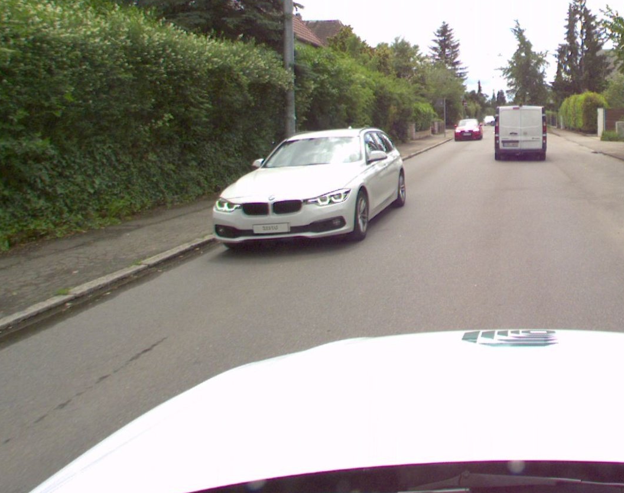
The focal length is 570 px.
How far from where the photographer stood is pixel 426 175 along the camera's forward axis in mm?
15747

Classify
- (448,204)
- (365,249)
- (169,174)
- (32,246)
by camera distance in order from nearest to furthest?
(365,249) → (32,246) → (448,204) → (169,174)

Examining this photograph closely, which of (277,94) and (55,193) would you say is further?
(277,94)

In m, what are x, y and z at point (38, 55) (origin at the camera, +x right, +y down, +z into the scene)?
(-3.34, -2.48, 8.49)

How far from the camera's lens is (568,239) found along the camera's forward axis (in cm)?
650

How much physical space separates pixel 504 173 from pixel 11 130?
10.6m

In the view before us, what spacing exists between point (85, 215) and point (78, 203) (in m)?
0.21

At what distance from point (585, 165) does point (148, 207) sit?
41.2ft

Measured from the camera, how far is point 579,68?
5729 centimetres

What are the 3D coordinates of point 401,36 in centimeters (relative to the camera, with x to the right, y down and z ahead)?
(778, -1864, 5108)

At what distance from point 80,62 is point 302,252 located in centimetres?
438

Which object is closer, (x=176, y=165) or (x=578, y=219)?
(x=578, y=219)

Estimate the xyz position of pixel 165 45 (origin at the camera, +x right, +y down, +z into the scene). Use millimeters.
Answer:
(-2396, -3371, 10565)

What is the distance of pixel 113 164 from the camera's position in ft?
34.1

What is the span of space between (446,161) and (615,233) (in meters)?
15.0

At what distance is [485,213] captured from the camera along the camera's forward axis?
345 inches

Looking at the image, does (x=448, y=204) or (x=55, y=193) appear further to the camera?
(x=448, y=204)

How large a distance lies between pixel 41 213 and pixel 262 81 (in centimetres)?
569

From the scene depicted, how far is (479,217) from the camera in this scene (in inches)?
332

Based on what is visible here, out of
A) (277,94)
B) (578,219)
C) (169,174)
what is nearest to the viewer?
(578,219)

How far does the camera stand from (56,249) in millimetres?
8591

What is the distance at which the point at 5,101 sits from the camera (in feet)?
28.1

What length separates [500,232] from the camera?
24.2ft
